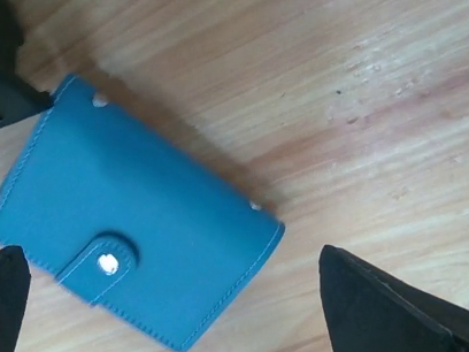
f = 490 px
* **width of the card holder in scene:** 0.102 m
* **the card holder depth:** 0.198 m
